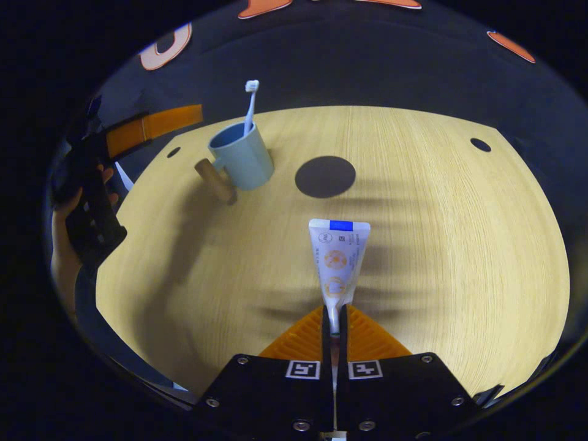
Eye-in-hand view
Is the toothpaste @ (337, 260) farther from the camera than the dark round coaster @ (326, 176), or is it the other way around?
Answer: the dark round coaster
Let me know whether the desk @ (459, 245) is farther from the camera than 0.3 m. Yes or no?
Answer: no
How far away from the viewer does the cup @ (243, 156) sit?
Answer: 0.271 m
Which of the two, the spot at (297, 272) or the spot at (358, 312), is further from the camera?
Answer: the spot at (297, 272)
